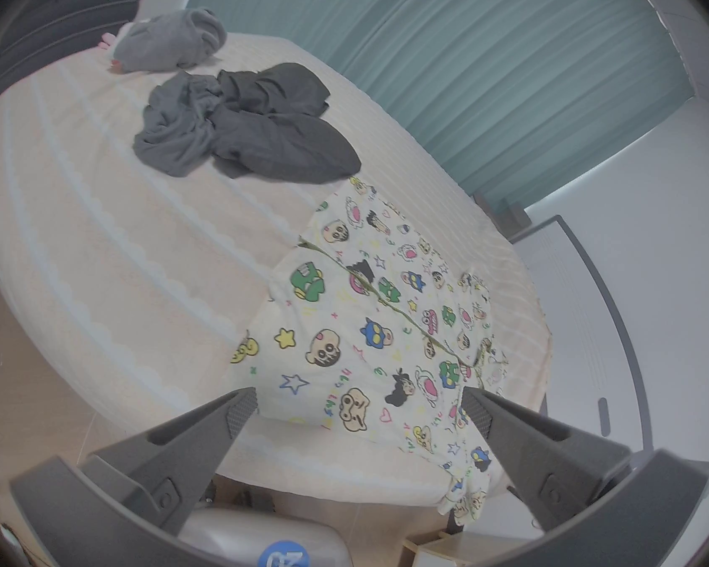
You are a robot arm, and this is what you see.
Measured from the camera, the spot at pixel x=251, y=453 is 6.2 inches away.
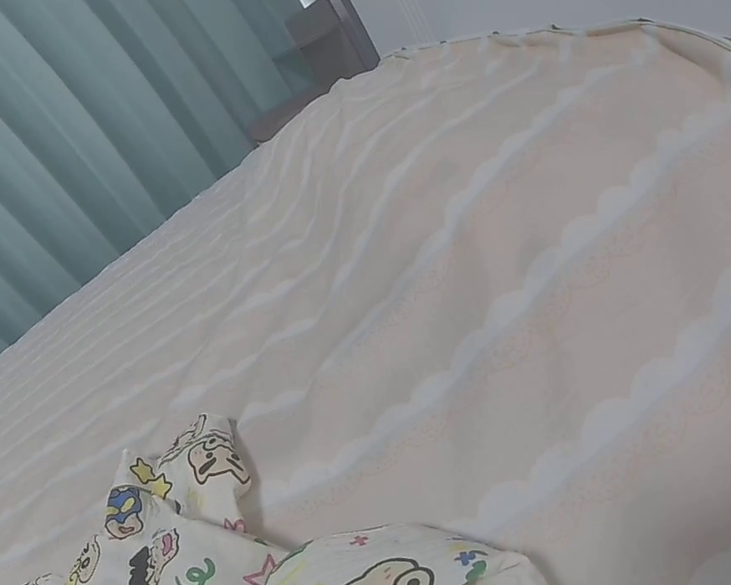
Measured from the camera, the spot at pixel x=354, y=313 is 12.8 inches away.
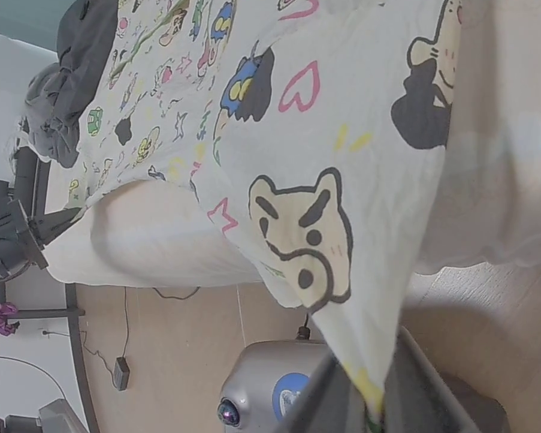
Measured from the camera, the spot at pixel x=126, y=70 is 16.1 inches away.
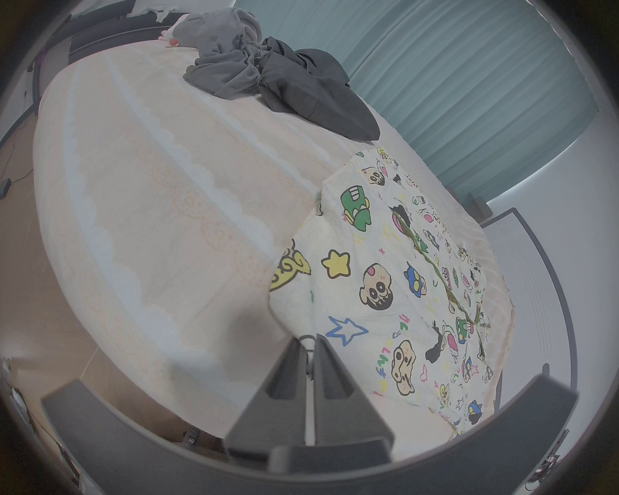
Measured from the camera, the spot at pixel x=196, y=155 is 4.1 inches away.
